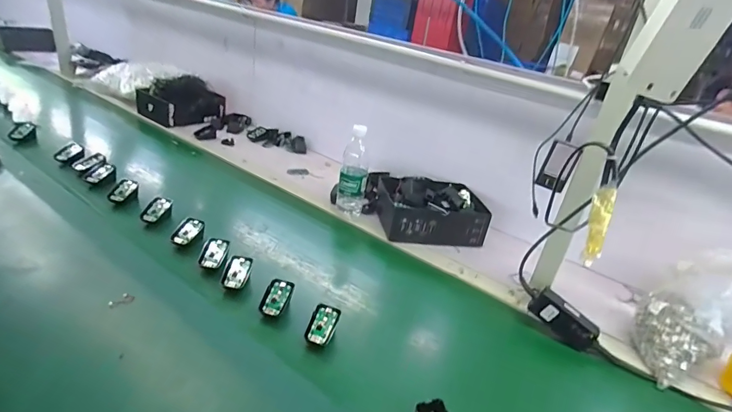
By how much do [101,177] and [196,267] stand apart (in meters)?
0.452

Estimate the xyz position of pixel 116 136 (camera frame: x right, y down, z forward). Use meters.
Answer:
(-1.040, -0.288, 1.720)

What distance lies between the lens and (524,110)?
44.21 inches

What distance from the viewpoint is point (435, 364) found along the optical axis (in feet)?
3.541

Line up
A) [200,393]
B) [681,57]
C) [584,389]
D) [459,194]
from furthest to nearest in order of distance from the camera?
[459,194] > [584,389] > [200,393] > [681,57]

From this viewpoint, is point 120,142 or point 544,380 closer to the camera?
point 544,380

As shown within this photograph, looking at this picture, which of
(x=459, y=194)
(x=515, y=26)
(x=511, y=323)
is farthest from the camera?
(x=515, y=26)

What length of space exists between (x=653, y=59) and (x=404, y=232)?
26.22 inches

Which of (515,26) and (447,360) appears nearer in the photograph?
(447,360)

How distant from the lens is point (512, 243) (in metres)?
1.034

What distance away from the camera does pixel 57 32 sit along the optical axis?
178.8cm

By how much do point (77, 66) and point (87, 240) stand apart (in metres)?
1.311

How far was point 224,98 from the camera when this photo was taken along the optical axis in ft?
5.121

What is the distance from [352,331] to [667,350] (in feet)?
1.751

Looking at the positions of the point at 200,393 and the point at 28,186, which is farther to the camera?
the point at 28,186

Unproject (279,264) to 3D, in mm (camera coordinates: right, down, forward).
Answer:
(-175, 118, 832)

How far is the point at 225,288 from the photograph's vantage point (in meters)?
0.741

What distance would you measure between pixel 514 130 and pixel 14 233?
46.42 inches

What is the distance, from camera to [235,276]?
2.473 ft

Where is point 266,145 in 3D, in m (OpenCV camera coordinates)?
(-0.337, -0.204, 1.401)

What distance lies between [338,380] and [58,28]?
6.556 feet

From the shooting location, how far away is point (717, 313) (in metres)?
0.639

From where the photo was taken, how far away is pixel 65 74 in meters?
1.809
